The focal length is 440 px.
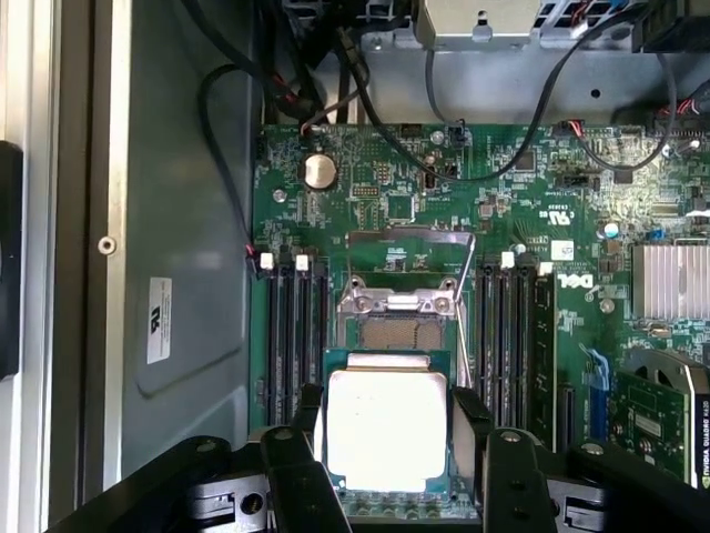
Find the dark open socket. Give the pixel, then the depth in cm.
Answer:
(399,331), 25.9 cm

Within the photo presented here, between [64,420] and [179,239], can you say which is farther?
[179,239]

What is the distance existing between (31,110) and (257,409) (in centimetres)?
25.8

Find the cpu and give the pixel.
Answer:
(387, 436)

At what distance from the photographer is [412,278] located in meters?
0.264

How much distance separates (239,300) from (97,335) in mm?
137

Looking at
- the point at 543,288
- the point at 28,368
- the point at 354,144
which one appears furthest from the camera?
the point at 28,368

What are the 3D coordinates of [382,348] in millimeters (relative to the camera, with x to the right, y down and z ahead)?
(16, 46, 261)

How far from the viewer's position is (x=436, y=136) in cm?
26.2

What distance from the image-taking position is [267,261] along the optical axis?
24.9 centimetres

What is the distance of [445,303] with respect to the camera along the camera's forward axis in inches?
10.13

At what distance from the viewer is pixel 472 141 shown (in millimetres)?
264

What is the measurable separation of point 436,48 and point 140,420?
0.191 m

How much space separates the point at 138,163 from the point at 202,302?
0.251 ft

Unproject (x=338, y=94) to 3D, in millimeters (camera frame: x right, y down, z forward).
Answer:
(-10, -116, 286)

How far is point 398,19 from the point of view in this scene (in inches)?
10.08

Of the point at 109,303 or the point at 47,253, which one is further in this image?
the point at 47,253

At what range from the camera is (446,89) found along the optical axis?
0.919 feet

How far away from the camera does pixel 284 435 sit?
0.340 feet
